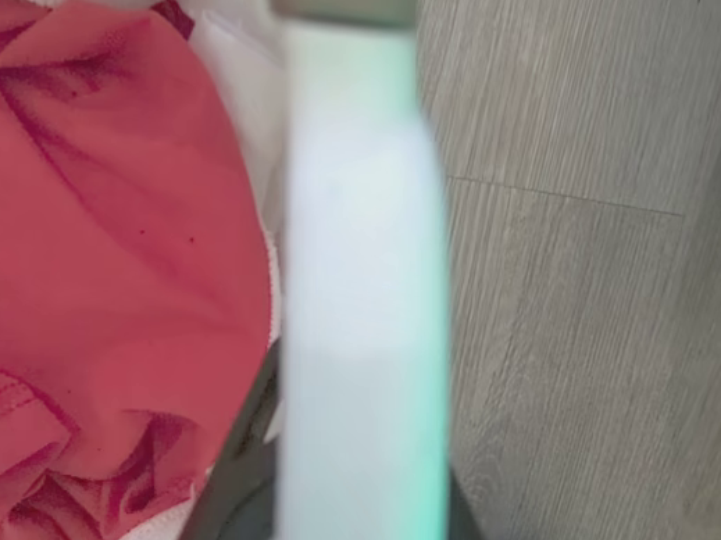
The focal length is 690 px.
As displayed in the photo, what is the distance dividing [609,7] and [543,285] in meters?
0.173

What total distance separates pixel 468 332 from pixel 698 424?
0.538 feet

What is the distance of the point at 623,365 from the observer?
0.459 meters

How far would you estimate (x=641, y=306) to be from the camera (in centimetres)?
44.8

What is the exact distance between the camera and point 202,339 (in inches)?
7.08

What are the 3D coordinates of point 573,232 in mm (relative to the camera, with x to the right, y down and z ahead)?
(133, -24, 438)

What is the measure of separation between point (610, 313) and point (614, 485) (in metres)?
0.123

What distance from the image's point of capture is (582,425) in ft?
1.541

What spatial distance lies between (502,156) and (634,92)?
0.085m

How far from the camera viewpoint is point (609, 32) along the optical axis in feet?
1.331

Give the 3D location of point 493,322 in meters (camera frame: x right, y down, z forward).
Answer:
(0.086, 0.034, 0.454)

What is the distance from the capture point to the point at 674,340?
45.3 cm

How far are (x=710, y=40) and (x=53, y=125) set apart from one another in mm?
382

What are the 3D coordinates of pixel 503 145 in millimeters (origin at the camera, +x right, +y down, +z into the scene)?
(88, -78, 426)

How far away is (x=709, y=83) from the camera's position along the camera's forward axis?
1.349 ft

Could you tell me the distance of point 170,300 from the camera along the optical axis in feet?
0.575

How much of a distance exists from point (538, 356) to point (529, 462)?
7.7 centimetres

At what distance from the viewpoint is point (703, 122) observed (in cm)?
41.7
